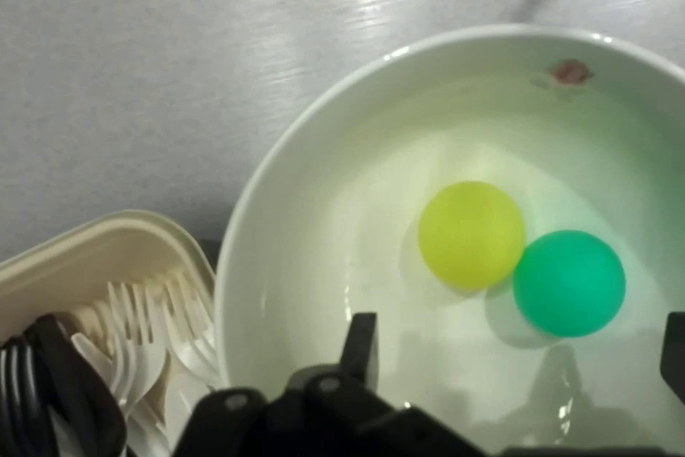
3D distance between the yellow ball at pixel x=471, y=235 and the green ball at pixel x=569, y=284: 0.04 meters
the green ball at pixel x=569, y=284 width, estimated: 0.04 meters
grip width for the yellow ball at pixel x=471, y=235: 0.04 meters
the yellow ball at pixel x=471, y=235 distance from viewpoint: 0.19 meters
